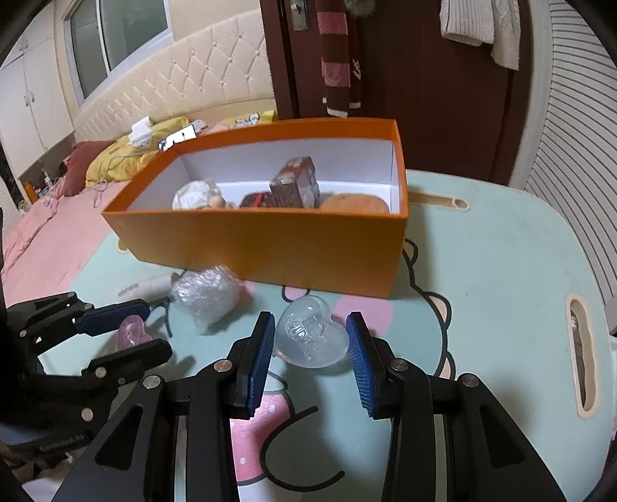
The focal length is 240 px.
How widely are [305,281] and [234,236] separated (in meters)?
0.050

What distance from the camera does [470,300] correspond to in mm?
133

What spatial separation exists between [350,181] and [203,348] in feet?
0.621

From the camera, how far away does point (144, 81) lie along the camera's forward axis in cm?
72.2

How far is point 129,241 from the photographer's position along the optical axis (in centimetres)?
17.6

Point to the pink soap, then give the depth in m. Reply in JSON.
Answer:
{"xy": [132, 331], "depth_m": 0.120}

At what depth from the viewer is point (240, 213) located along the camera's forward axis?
4.47 inches

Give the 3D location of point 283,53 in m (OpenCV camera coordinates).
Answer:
(-0.075, -0.601, 0.558)

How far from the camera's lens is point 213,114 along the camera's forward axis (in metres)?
0.795

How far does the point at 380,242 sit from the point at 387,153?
0.122m

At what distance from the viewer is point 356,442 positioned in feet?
0.299

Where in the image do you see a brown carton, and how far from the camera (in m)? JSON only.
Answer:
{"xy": [296, 184], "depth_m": 0.158}

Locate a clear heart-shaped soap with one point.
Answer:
[310,335]

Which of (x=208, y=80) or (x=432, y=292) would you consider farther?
(x=208, y=80)

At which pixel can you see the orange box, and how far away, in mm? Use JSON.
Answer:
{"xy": [270, 245], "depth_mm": 128}

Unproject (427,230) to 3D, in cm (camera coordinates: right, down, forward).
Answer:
(9.4, -1.7, 17.8)

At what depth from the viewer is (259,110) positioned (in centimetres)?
74.1

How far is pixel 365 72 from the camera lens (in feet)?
1.783

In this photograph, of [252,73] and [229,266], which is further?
[252,73]

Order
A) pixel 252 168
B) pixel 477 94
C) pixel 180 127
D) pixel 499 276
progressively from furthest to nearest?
pixel 180 127 → pixel 477 94 → pixel 252 168 → pixel 499 276

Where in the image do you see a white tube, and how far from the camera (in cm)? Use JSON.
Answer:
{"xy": [150, 287], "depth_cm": 15.9}

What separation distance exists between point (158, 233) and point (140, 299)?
0.051m
